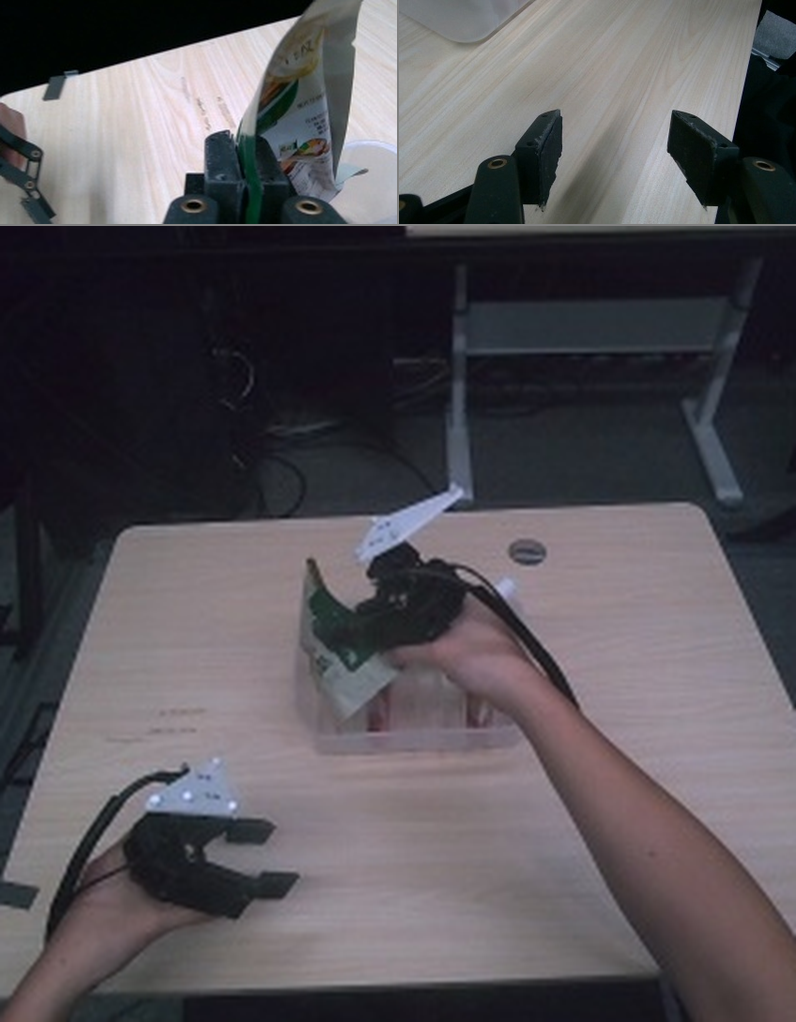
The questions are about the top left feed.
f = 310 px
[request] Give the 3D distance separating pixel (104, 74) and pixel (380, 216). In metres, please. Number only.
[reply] 0.354
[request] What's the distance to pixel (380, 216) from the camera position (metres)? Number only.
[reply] 0.206
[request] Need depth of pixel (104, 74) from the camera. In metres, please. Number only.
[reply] 0.425
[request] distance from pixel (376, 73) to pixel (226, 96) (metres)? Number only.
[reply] 0.178
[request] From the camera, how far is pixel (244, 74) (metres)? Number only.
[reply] 0.390
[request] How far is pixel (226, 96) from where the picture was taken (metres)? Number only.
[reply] 0.368
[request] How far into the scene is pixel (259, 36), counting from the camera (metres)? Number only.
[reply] 0.440
